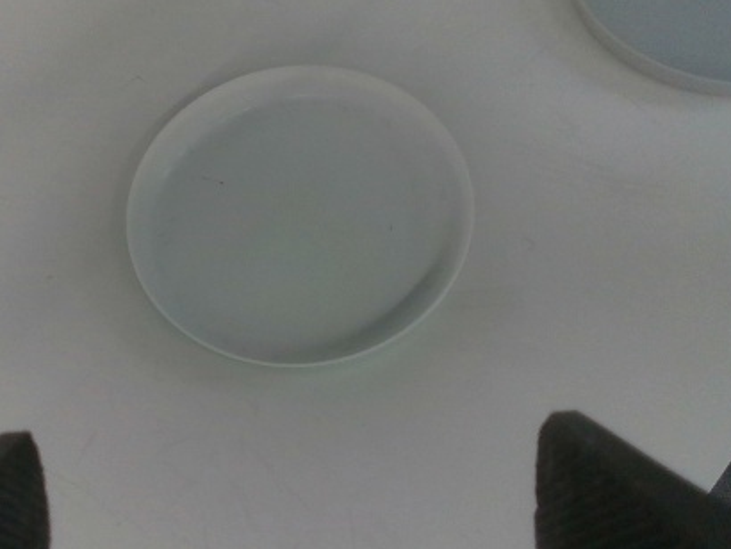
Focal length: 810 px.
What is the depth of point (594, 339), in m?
0.41
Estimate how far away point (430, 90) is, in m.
0.50
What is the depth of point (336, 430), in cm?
40.1
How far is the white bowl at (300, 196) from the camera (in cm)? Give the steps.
Actual span ≈ 18.9 cm
Edge pixels: (129, 215), (473, 215)
Span in pixels = 473 - 129 = 344 px
Depth = focal length × actual span / span in pixels = 810 × 18.9 / 344 = 44.5 cm
